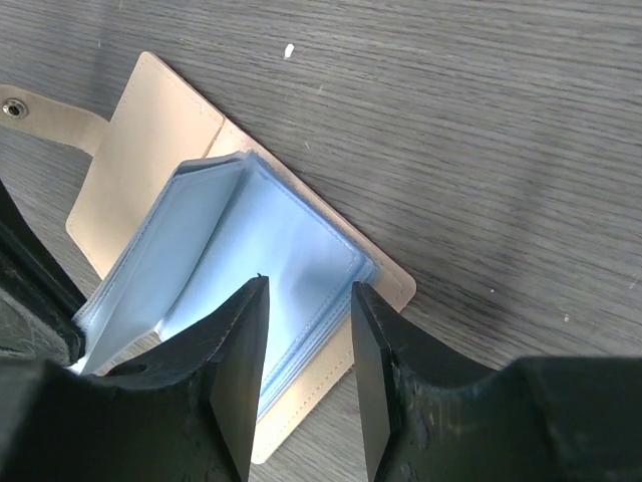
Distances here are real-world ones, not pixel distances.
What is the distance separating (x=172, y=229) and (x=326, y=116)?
6.9cm

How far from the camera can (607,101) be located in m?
0.122

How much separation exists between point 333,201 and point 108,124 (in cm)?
13.1

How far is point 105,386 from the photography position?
4.1 cm

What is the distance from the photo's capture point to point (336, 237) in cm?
15.7

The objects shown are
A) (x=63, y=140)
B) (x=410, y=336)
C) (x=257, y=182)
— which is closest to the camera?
(x=410, y=336)

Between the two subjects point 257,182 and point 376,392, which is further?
point 257,182

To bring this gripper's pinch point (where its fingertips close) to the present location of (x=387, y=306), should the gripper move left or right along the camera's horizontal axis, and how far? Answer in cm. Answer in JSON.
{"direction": "right", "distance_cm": 2.3}

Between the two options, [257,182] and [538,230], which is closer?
[538,230]

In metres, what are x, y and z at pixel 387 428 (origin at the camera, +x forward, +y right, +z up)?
(0.073, 0.011, -0.032)

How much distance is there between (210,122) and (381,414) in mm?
145

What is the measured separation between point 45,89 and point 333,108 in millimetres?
182

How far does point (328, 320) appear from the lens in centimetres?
16.1

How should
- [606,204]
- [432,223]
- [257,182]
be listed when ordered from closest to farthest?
[606,204]
[432,223]
[257,182]

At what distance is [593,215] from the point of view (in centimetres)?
12.5

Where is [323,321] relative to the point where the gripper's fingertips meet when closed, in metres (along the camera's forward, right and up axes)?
(0.013, 0.006, -0.013)

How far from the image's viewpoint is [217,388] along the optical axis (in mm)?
74

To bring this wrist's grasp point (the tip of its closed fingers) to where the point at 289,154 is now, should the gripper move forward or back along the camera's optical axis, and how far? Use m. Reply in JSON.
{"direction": "forward", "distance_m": 0.020}

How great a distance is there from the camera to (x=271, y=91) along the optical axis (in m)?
0.172

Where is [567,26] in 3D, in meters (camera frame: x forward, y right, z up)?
(0.125, 0.071, 0.062)

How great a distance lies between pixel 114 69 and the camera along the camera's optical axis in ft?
0.695

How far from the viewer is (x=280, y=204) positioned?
16.6 centimetres

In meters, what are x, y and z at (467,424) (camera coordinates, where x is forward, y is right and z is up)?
(0.045, 0.015, -0.019)

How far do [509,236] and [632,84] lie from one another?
0.170 ft

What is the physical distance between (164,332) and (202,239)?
0.181ft

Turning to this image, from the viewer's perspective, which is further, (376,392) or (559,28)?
(559,28)

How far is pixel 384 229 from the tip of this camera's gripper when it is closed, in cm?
3.5
